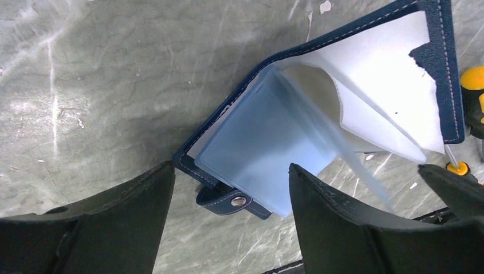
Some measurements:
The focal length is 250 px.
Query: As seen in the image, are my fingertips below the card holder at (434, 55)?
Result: yes
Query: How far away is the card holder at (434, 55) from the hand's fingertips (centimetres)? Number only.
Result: 11.5
